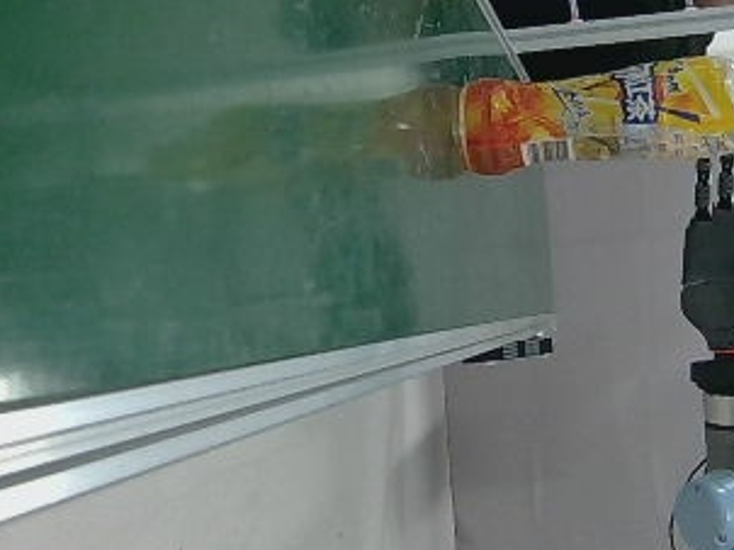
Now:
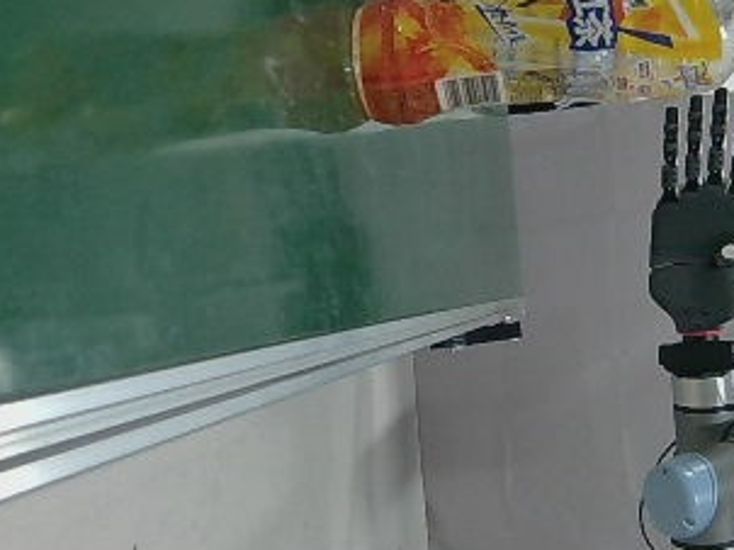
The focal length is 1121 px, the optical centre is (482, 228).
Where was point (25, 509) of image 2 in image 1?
[78, 511]
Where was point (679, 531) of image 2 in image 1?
[710, 548]
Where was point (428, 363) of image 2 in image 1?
[459, 379]
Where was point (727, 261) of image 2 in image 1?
out of view
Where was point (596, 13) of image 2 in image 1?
moved
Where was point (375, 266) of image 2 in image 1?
[422, 277]
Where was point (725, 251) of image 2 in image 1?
out of view
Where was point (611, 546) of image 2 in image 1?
out of view
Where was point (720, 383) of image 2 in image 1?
out of view
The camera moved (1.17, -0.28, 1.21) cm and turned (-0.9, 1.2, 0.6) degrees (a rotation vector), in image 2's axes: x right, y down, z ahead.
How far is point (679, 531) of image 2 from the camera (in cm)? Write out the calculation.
Match in image 1: (710, 548)
Lens distortion: small
Corrected for the turn = (710, 548) rotated by (0.9, -1.2, -0.6) degrees = (688, 526)
Shift in x = 688 - 679 = 9 px, too small to triangulate
Depth ≈ 111.2 cm
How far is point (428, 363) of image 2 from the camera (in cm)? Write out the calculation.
Match in image 1: (459, 379)
Lens distortion: small
Corrected for the turn = (459, 379) rotated by (0.9, -1.2, -0.6) degrees = (437, 362)
Shift in x = 437 - 428 = 9 px, too small to triangulate
Depth ≈ 168.8 cm
